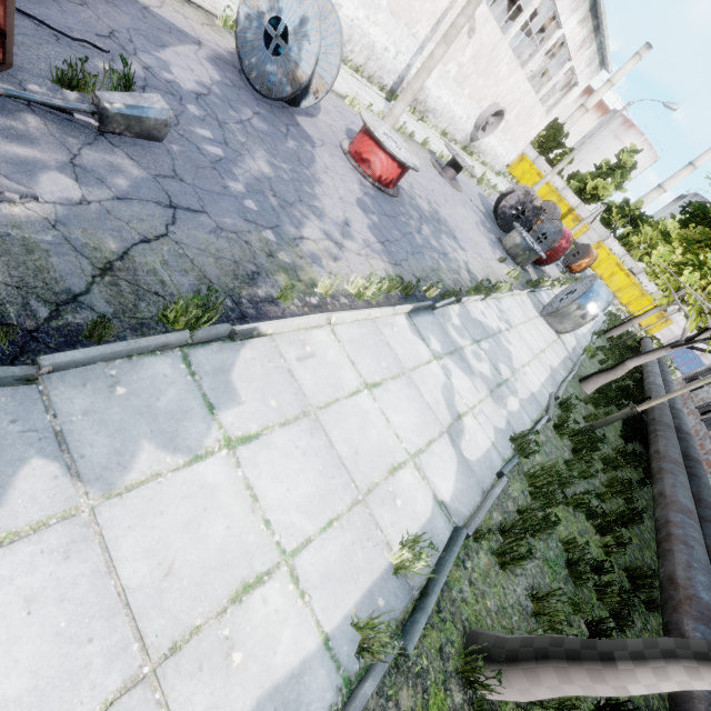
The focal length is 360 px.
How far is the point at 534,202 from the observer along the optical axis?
16.7 meters

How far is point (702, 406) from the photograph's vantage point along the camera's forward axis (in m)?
17.5

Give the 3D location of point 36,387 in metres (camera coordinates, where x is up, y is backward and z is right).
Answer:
(-0.21, -2.38, -2.14)

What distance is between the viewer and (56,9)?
15.7ft

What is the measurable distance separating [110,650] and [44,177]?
387 cm

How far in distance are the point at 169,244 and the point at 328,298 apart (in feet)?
6.85

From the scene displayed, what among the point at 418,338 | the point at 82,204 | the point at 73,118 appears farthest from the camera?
the point at 418,338

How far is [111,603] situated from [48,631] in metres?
0.28

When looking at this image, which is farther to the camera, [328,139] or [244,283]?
[328,139]

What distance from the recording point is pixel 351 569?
10.1ft

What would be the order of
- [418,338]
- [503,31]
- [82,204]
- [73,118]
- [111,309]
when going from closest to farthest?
[111,309]
[82,204]
[73,118]
[418,338]
[503,31]

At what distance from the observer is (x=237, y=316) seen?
384 cm

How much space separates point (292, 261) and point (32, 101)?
299 centimetres

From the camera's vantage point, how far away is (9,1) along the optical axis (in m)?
3.28

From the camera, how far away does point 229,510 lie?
2.70m

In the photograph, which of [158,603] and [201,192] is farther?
[201,192]

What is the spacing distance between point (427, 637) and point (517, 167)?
170 feet

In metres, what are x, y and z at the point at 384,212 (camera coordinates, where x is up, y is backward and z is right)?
(3.43, -8.55, 0.71)

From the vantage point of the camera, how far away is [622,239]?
45.8 metres

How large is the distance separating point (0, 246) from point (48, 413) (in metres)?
1.47

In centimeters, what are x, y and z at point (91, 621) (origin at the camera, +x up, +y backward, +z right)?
(-147, -196, -146)

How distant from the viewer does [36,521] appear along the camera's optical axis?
6.69ft

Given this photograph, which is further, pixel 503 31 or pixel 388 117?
pixel 503 31
